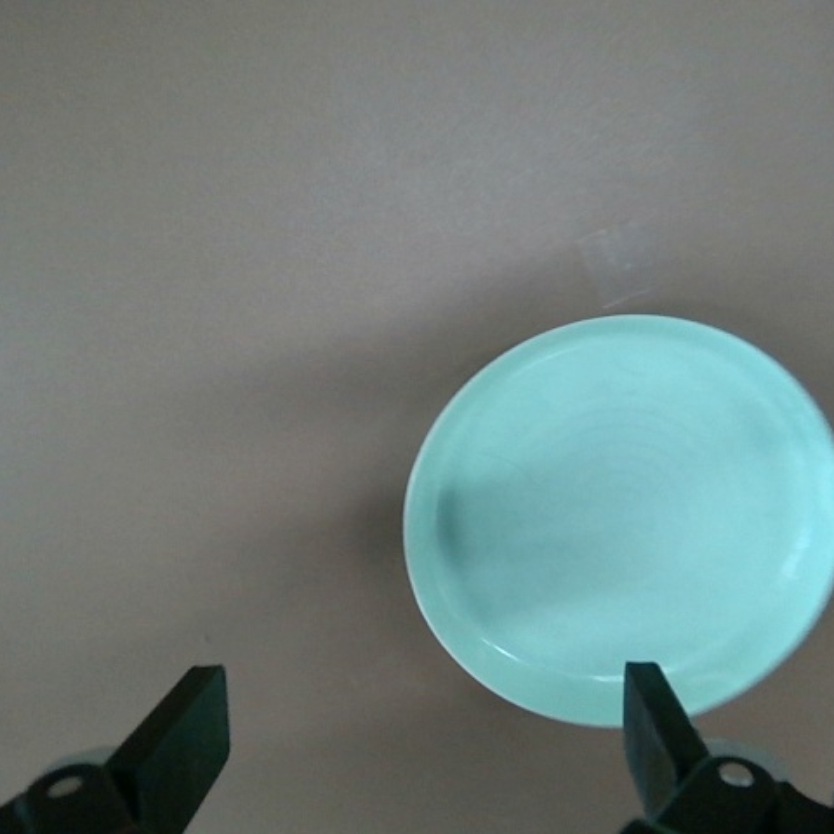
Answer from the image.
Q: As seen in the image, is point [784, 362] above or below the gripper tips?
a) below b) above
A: b
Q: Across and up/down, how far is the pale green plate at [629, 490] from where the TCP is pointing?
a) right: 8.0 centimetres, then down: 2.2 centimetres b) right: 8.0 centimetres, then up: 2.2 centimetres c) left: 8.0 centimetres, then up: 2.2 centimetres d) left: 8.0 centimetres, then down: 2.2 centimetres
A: b
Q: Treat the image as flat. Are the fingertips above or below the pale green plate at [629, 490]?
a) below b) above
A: a
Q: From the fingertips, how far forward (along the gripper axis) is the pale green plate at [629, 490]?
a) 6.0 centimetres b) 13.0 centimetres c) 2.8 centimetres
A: b
